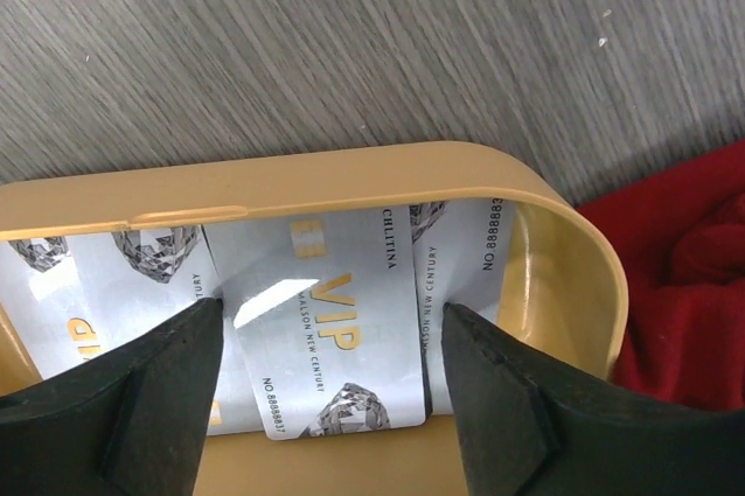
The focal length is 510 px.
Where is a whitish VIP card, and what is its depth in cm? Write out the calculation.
Pixel: (315, 270)
Edge pixels: (238, 332), (416, 315)
Size in the image = sqrt((416 - 238)^2 + (332 - 315)^2) = 179 px
Physical size ≈ 5.3 cm
Depth = focal length * physical size / size in the image = 510 * 5.3 / 179 = 15.1 cm
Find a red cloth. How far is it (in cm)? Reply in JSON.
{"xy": [718, 229], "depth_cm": 12.7}
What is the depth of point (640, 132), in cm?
13.7
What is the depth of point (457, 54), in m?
0.129
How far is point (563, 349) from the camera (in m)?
0.140
